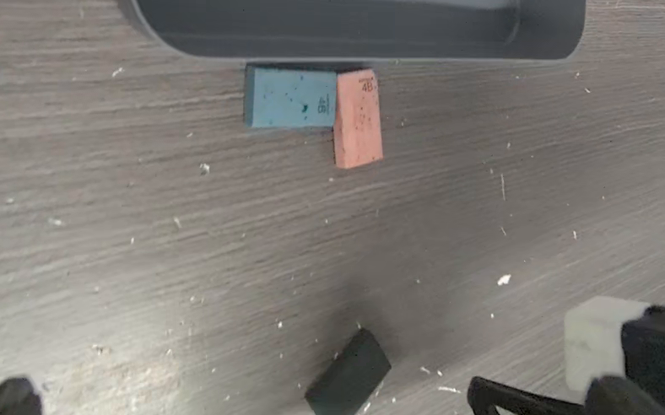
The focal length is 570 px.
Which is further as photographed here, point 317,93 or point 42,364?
point 317,93

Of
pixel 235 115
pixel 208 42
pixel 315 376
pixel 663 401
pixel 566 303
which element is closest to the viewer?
pixel 663 401

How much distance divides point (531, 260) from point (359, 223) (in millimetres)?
158

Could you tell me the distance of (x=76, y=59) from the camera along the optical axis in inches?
7.91

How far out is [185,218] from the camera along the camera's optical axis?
24.1 centimetres

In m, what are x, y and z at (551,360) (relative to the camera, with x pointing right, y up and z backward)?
(0.153, -0.096, -0.435)

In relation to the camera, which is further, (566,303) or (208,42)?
(566,303)

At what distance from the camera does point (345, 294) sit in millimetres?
305

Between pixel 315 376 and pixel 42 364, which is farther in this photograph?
pixel 315 376

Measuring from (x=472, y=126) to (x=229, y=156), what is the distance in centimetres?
16.4

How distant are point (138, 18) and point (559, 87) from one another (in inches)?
12.20

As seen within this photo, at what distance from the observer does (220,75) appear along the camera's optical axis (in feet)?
0.780

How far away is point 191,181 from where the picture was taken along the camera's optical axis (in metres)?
0.240

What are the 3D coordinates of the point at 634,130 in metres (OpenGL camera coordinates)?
(0.242, 0.062, -0.468)

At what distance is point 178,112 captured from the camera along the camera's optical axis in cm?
23.0

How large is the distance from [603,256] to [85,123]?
39.8 cm

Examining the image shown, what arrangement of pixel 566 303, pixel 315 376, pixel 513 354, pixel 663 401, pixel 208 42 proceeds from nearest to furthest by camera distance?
pixel 663 401, pixel 208 42, pixel 315 376, pixel 513 354, pixel 566 303

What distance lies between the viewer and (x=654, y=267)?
51.8cm

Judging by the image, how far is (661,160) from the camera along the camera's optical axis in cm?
50.3

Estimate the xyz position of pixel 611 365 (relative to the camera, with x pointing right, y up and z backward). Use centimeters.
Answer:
(9.2, -4.7, -20.6)

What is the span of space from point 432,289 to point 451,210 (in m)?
0.044

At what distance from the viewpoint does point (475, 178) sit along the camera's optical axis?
35.4cm

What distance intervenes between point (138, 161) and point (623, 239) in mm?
401
